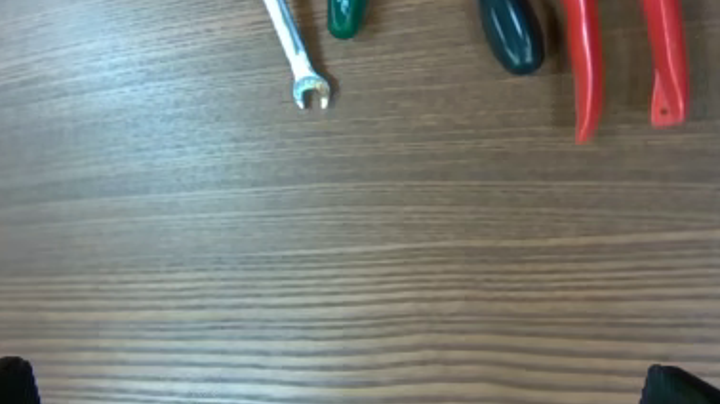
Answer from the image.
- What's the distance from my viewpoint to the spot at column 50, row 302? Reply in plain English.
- The distance between the camera and the spot at column 50, row 302 comes out to 390 mm.
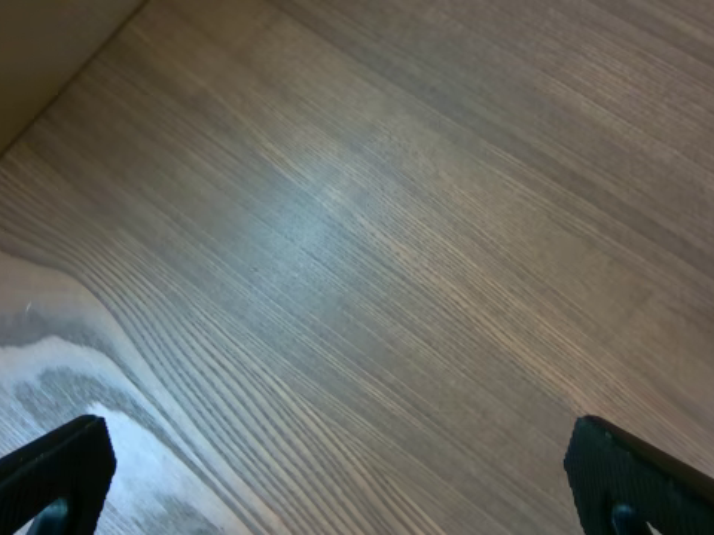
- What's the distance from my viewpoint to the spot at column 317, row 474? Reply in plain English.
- The distance between the camera and the spot at column 317, row 474 comes out to 340 mm.
